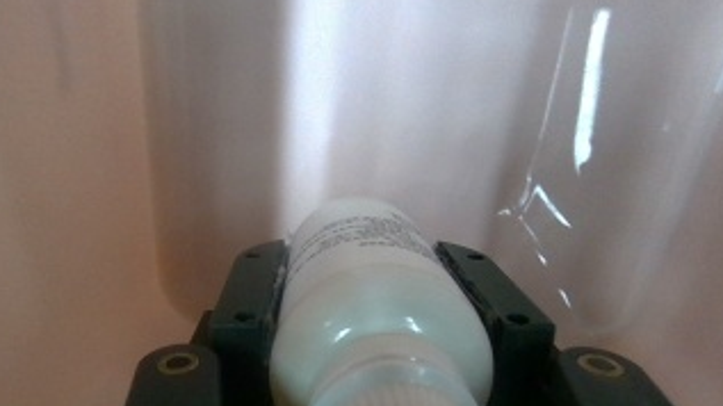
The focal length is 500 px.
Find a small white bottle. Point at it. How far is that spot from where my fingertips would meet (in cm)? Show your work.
Where the fingertips would meet: pixel (348, 290), depth ≈ 11.2 cm
Small white bottle: pixel (382, 350), depth ≈ 6.9 cm
Ahead = object depth - fingertip depth = 6.9 - 11.2 = -4.3 cm
Right of the fingertips ≈ 0.1 cm
Down from the fingertips ≈ 0.6 cm
Total distance = √(ahead² + right² + down²) = √((-4.3)² + 0.1² + 0.6²) = 4.3 cm
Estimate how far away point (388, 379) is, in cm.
6.6
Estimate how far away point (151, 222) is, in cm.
14.2
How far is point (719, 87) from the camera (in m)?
0.117
